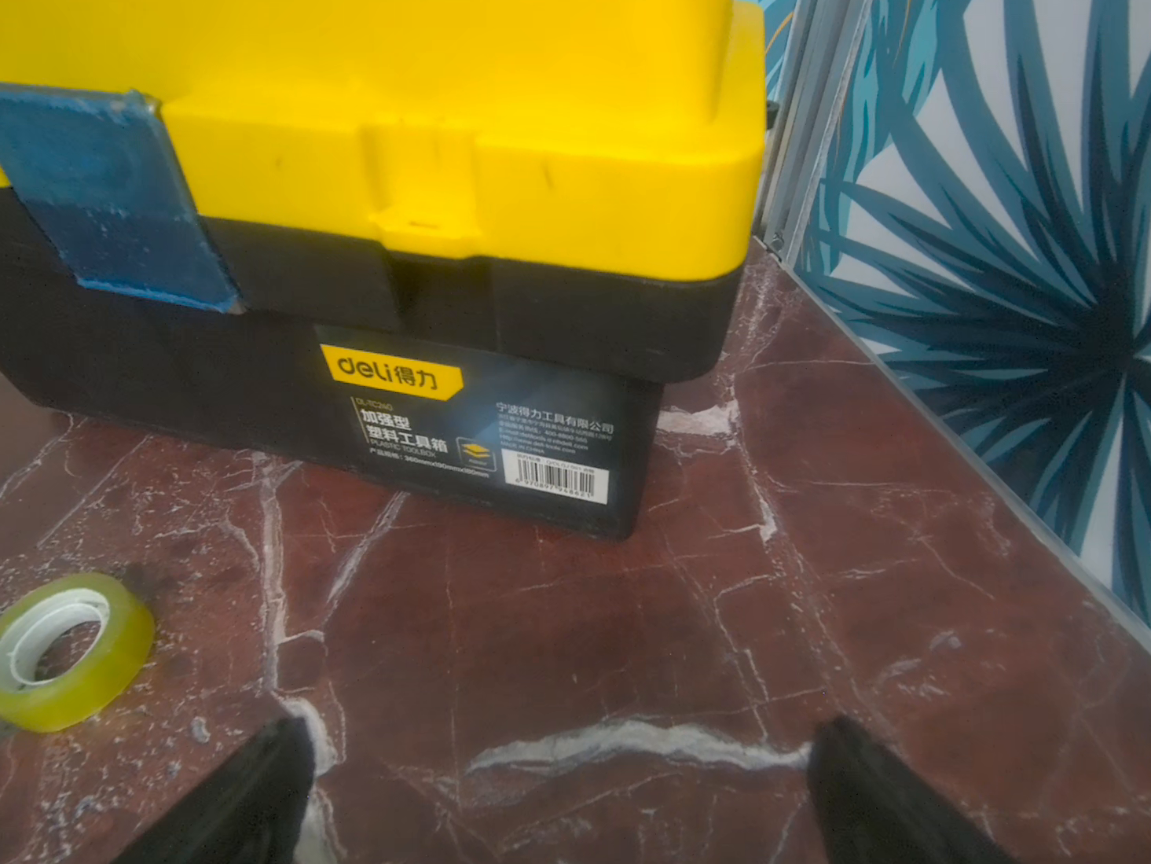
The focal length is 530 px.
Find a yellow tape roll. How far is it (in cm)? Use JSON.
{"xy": [44, 706], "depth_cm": 17.5}
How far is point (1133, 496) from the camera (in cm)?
25.3
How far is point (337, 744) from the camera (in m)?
0.181
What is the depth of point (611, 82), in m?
0.111
